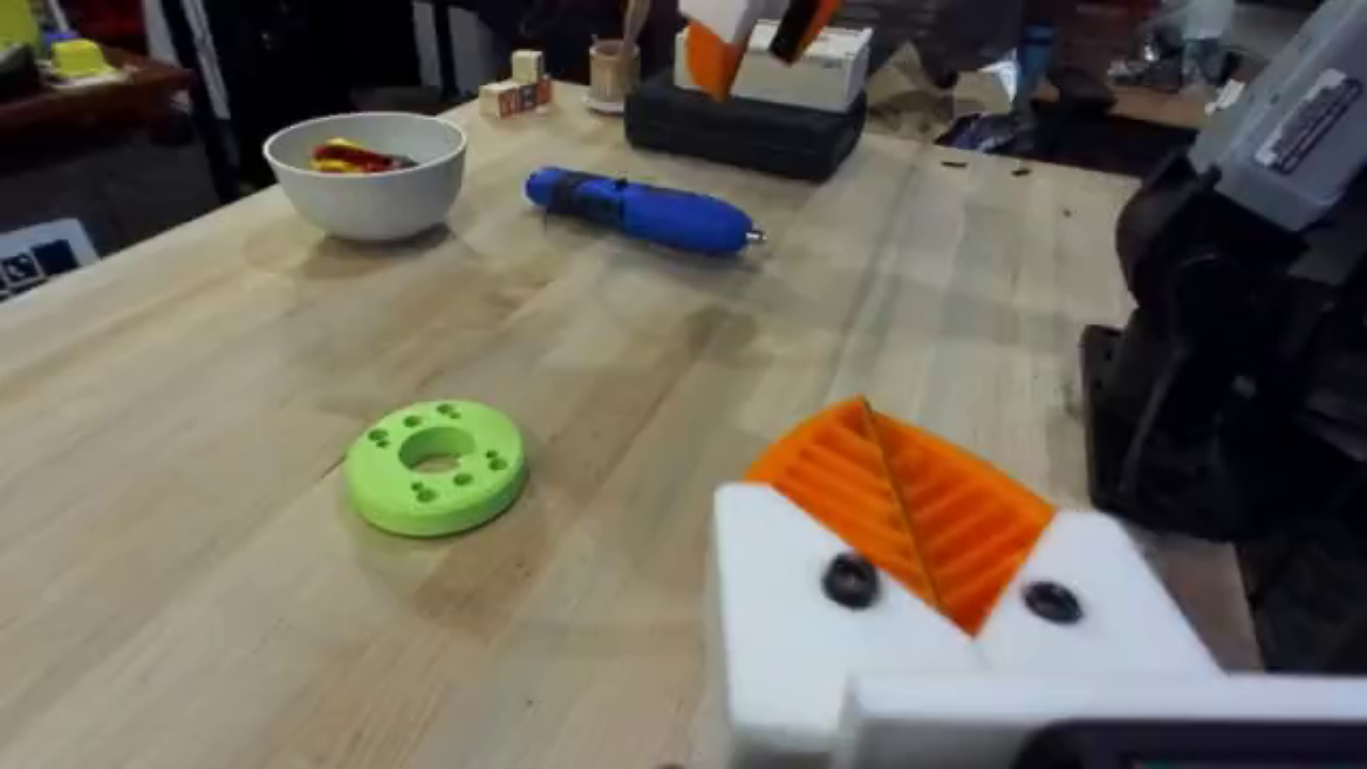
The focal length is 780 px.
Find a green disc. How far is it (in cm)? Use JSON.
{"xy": [434, 460], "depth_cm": 41.9}
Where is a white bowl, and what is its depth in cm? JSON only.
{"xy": [372, 206], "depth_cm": 57.7}
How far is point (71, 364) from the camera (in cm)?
47.8
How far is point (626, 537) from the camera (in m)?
0.385
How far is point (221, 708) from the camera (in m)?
0.301
